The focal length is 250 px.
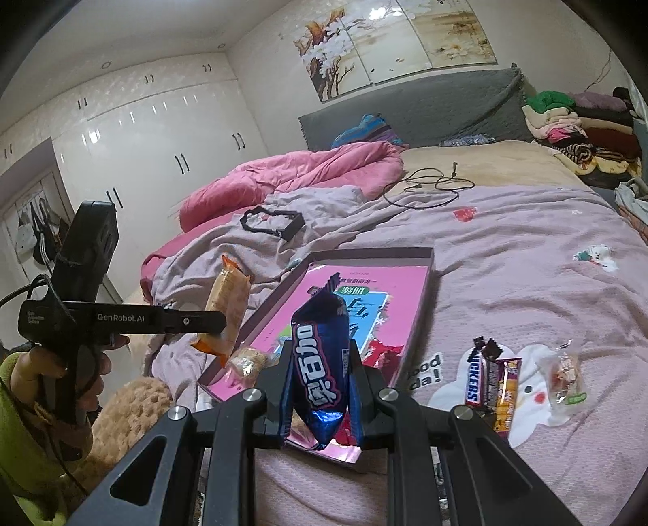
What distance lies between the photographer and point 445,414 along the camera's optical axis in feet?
0.215

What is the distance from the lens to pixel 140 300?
0.805 m

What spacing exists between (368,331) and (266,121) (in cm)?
309.0

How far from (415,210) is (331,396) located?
21.98 inches

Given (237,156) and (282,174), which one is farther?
(237,156)

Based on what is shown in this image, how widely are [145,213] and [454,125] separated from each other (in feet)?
8.765

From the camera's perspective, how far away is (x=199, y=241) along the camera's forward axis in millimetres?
496

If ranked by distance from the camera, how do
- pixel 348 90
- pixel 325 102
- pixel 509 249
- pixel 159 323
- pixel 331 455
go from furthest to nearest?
pixel 325 102
pixel 348 90
pixel 509 249
pixel 331 455
pixel 159 323

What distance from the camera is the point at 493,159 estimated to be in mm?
822

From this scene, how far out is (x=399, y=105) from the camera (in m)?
1.598

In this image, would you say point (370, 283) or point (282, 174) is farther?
point (282, 174)

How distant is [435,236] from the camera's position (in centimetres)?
39.4

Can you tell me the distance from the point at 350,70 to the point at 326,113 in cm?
53.5

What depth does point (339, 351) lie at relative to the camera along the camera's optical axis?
0.302ft

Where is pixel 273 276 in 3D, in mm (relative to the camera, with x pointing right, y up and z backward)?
(-91, 13, -465)

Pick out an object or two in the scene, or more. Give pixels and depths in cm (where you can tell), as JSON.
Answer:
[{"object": "blue cookie pack", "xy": [320, 352], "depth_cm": 9.2}, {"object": "clear candy bag", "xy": [567, 372]}, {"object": "small purple-yellow bar", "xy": [506, 393], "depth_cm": 14.6}, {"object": "black cable", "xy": [429, 188]}, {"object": "pink quilt", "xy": [292, 174], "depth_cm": 98.7}]

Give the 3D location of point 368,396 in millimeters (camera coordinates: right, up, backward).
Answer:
(16, -39, -78)

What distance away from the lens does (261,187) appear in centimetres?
87.5
